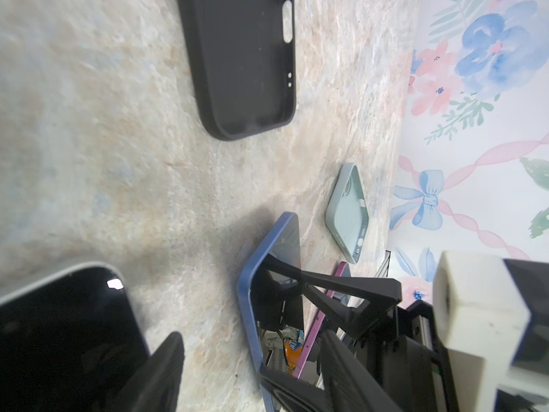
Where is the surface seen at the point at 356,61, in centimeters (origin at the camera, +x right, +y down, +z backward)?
(8.6, -14.6, -26.2)

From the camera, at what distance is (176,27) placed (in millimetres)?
90

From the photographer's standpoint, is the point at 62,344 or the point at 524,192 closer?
the point at 62,344

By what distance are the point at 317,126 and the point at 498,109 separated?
0.55 m

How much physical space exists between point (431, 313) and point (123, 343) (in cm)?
19.1

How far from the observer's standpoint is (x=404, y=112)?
21.39 inches

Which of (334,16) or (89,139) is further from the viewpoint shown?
(334,16)

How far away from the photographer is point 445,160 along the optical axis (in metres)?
0.59

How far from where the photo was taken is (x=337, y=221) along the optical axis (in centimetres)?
27.9

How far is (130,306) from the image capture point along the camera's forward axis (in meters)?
0.08

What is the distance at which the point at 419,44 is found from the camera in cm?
58.2

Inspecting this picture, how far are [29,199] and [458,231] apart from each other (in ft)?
2.46

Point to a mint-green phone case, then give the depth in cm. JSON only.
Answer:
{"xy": [349, 214], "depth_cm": 31.3}

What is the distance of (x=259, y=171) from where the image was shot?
147 mm

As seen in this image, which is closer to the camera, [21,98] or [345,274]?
[21,98]

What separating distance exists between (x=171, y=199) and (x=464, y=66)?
69.5cm

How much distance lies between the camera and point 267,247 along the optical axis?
0.13 meters

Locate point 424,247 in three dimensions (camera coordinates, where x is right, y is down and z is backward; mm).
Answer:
(392, 103, -650)
